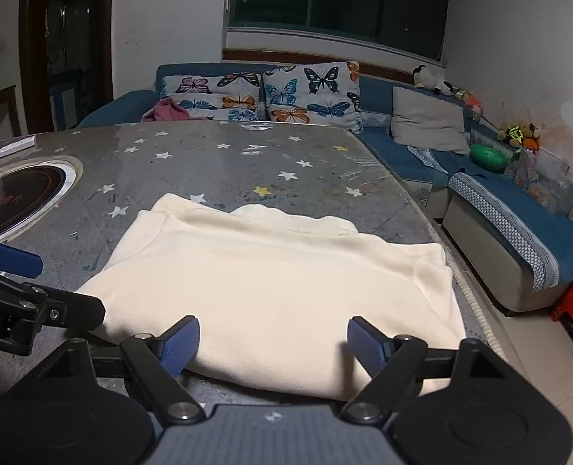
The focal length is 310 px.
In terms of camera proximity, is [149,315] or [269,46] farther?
[269,46]

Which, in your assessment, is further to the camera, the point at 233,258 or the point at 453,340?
the point at 233,258

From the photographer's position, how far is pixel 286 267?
0.22 meters

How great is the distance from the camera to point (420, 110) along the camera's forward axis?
1848 millimetres

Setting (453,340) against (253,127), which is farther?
(253,127)

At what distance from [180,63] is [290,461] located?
219.3 centimetres

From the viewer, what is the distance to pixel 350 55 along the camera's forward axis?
89.09 inches

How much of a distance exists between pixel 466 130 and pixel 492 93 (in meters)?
0.47

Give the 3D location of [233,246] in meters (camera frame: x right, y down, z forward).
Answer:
(-0.040, 0.010, 0.229)

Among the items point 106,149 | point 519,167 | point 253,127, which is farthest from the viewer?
point 519,167

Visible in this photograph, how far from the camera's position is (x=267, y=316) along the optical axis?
17.5 centimetres

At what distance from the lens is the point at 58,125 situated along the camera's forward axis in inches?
94.20

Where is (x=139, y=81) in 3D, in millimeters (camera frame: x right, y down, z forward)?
(-998, -1057, 1758)

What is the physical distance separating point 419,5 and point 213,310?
3.29 metres

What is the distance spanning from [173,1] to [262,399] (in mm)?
2216

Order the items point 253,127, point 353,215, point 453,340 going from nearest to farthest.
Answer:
1. point 453,340
2. point 353,215
3. point 253,127

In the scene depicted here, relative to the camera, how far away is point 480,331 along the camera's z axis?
0.21 metres

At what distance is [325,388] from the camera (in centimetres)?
14.5

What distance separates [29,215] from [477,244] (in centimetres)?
160.3

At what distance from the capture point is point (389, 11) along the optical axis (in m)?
2.21

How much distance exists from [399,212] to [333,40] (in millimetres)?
2447

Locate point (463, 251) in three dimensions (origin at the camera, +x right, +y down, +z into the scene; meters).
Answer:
(0.920, 0.086, 1.404)

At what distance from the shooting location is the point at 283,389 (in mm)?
147
